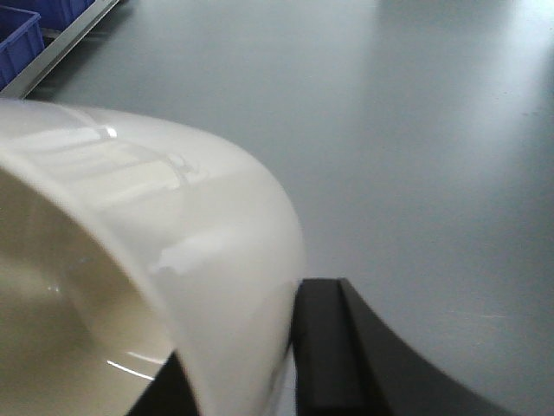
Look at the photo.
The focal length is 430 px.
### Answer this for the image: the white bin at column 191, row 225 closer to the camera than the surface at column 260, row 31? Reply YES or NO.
YES

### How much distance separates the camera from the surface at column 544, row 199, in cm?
About 139.6 centimeters

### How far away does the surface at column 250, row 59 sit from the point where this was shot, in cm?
About 215.7 centimeters

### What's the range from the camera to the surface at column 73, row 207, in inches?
About 2.8 inches

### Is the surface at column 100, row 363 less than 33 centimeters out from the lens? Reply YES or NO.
YES

